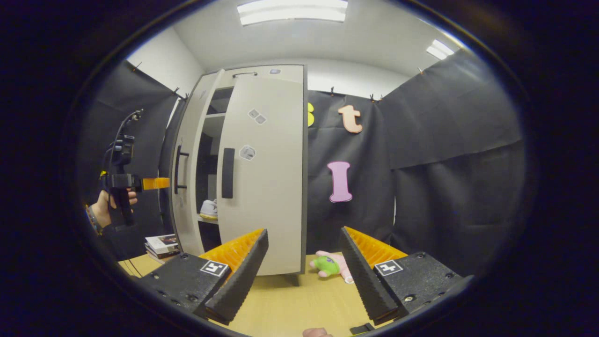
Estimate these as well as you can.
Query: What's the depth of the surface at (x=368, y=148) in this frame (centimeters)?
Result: 109.7 cm
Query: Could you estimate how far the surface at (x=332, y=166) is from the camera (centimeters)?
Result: 107.7 cm
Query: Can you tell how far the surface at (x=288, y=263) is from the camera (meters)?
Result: 0.455 m
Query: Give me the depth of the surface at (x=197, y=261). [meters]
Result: 0.062 m
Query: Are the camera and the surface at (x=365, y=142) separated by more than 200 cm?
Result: Nope
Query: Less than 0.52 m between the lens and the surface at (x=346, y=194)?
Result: Nope
